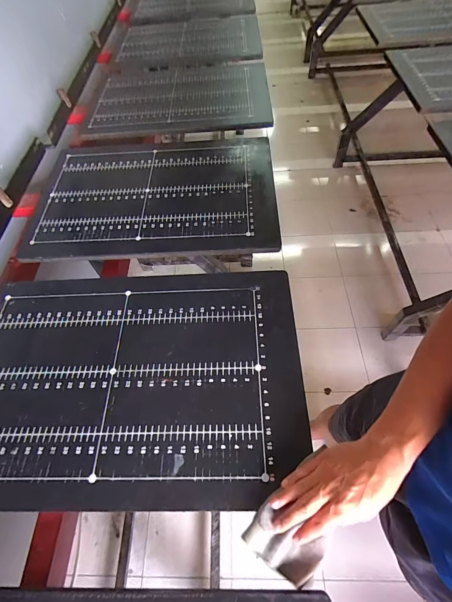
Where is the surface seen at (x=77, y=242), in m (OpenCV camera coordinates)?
(-0.346, -0.136, 0.692)

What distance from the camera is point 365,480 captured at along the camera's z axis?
1.181 ft

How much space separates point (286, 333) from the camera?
1.758 ft

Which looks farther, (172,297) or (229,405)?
(172,297)

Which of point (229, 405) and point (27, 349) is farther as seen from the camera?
point (27, 349)

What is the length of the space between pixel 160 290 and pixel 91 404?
9.33 inches

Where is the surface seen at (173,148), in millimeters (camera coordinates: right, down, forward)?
(-152, -438, 854)

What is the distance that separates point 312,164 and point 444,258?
121.0 cm

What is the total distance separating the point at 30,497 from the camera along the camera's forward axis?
42.4cm

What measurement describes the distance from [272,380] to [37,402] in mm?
394

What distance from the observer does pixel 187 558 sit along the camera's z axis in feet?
3.638

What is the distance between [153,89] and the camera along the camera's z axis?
42.17 inches

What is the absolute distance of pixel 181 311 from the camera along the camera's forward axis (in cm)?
56.9

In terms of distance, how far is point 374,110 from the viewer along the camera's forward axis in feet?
6.322

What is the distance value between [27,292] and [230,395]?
1.550ft

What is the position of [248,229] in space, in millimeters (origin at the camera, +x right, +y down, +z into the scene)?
(52, -162, 674)

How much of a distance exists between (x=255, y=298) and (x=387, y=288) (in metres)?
1.344

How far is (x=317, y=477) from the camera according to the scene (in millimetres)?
386

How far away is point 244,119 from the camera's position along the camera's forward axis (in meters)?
0.943

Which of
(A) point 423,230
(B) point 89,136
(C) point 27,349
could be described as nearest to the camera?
(C) point 27,349

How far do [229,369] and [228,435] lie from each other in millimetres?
103

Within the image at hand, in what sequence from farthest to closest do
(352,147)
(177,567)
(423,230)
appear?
(352,147) → (423,230) → (177,567)

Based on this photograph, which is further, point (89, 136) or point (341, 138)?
point (341, 138)
